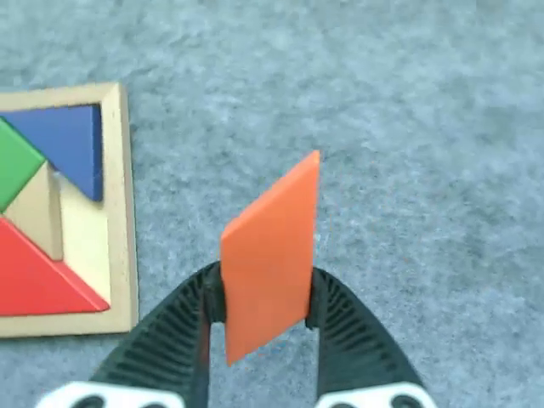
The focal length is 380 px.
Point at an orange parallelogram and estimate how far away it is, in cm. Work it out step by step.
Location: (267, 244)
Edge pixels: (221, 254), (312, 261)
Size in pixels = √((312 − 221)² + (261 − 254)²) = 91 px
Real size ≈ 2.7 cm
Distance from the camera = focal length × real size ÷ size in pixels = 380 × 2.7 ÷ 91 = 11.3 cm
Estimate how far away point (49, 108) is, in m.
0.19
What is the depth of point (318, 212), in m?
0.18
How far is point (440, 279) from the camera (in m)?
0.17
